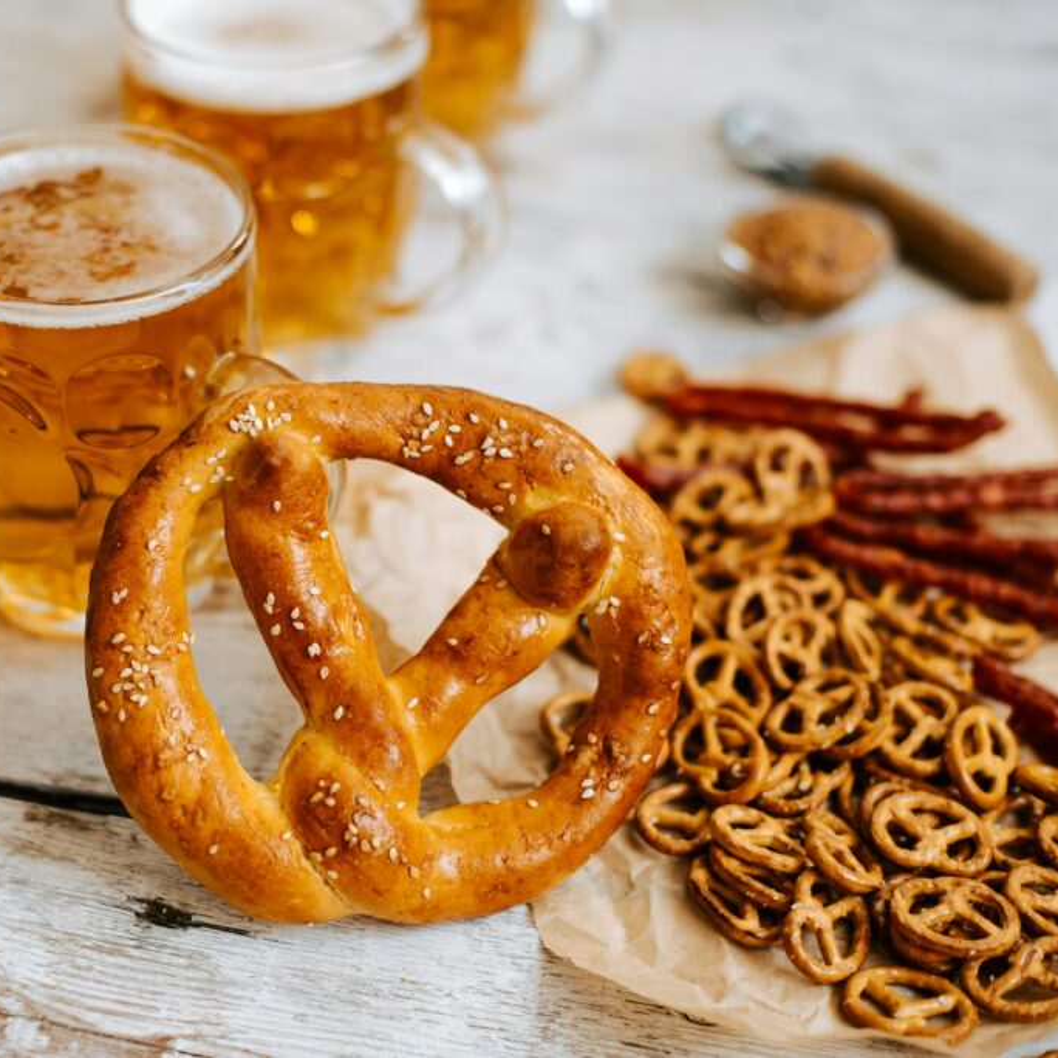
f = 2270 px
What's your best estimate of how long the small metal bowl is? (in centimetres) Number only.
Answer:
6.1
I'd like the distance from the camera to the blurred beer mug in background seen at (70, 341). (in centimetres) Number only.
Answer:
59.5
So how far away from us is the large soft pretzel in this picture? (in centimetres) Number only.
Answer:
56.5
